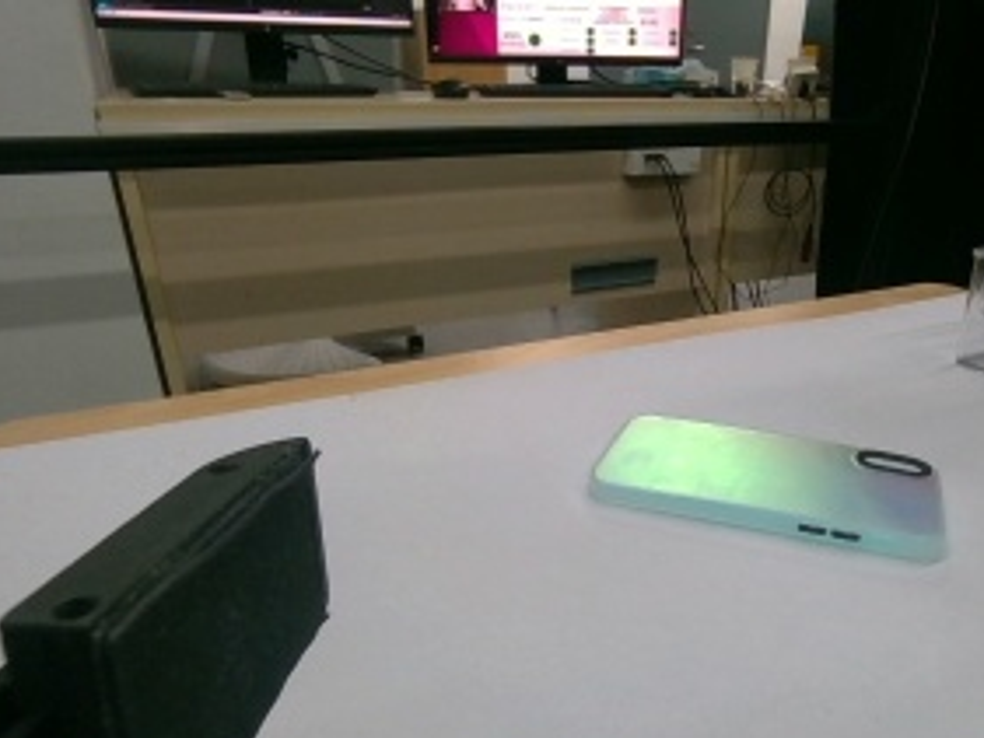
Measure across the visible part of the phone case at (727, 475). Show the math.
Physical span ≈ 14.3 cm
Edges: (607, 454), (938, 512)
Apparent span = √((938 − 607)² + (512 − 454)²) = 336 px
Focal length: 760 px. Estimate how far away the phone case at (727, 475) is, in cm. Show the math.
Depth = focal length × physical span / apparent span = 760 × 14.3 / 336 = 32.3 cm
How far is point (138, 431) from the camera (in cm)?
39.0
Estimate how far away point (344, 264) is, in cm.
142.7
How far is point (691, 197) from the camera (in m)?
1.689
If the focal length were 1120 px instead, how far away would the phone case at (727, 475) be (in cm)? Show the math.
Depth = focal length × physical span / apparent span = 1120 × 14.3 / 336 = 47.7 cm
